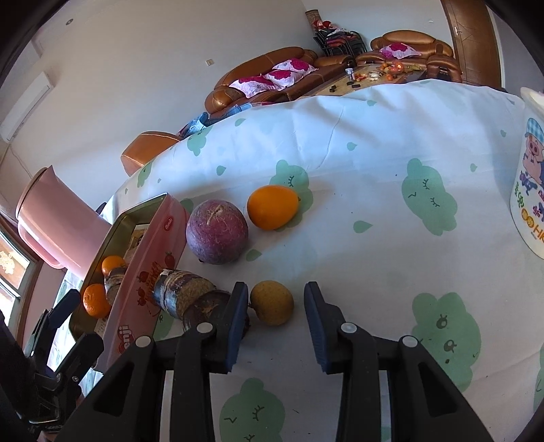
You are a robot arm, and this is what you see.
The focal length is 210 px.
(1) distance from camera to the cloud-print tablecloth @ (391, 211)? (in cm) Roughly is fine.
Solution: About 14 cm.
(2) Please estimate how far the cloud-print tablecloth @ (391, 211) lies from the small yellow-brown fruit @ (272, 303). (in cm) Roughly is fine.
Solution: Somewhere around 11 cm.
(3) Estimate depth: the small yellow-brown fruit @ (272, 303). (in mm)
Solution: It's about 112 mm away.
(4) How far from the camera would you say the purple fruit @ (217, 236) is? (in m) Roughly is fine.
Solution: 0.14 m.
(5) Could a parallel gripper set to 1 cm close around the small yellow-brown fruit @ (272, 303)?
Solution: No.
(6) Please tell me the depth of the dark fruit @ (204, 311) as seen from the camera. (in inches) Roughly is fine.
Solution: 4 in or so.
